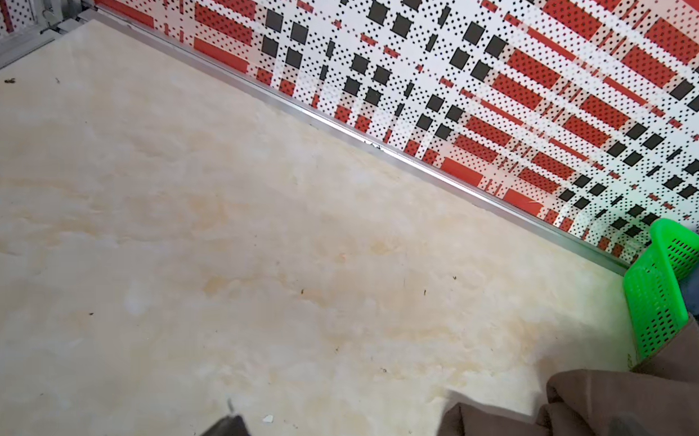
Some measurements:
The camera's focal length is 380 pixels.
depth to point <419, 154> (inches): 22.5
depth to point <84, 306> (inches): 12.2
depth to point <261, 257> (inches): 14.6
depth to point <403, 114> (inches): 21.2
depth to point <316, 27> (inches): 19.1
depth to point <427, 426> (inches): 12.6
